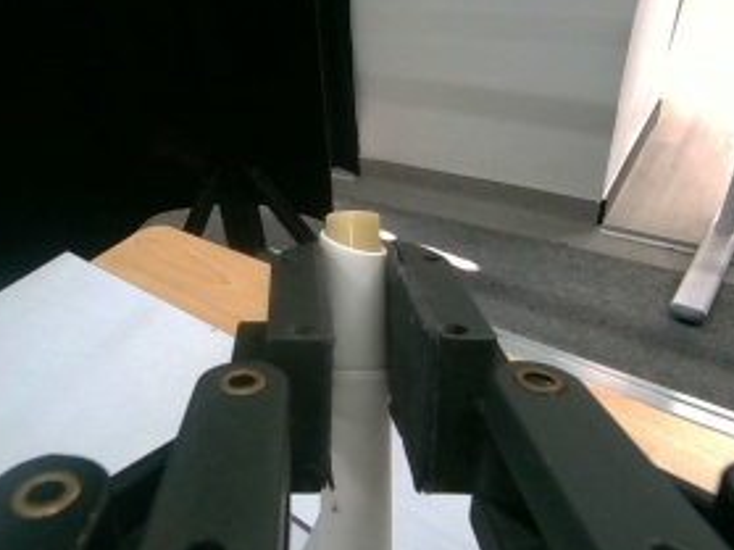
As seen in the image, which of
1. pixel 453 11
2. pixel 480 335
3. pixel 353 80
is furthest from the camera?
pixel 353 80

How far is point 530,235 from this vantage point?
161.1 centimetres

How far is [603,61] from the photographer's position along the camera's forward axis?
1.397m

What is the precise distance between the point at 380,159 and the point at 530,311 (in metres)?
0.775

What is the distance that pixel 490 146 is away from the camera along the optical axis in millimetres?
1666

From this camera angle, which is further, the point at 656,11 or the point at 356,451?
the point at 656,11

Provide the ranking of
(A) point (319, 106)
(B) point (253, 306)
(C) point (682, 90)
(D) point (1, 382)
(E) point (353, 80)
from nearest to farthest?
1. (D) point (1, 382)
2. (B) point (253, 306)
3. (A) point (319, 106)
4. (E) point (353, 80)
5. (C) point (682, 90)

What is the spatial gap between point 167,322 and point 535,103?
1.353 metres

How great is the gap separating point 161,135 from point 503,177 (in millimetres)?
980

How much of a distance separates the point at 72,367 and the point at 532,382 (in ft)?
1.269

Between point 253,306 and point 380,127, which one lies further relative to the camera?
point 380,127

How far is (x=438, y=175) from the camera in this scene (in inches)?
70.96

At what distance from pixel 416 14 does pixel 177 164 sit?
78.6cm

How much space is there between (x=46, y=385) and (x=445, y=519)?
271 millimetres

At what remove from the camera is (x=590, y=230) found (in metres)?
1.615

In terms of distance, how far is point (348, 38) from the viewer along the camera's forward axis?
166.4cm

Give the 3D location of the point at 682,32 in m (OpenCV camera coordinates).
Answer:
(1.499, -1.163, 2.872)

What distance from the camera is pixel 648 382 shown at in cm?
118.8

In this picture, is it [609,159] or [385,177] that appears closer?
[609,159]

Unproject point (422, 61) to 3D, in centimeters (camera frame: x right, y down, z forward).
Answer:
(15.2, -60.4, 162.8)

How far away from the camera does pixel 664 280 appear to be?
4.711ft

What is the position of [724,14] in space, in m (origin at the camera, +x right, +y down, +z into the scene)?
(1.782, -1.312, 3.033)

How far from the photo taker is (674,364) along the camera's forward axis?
123.2cm
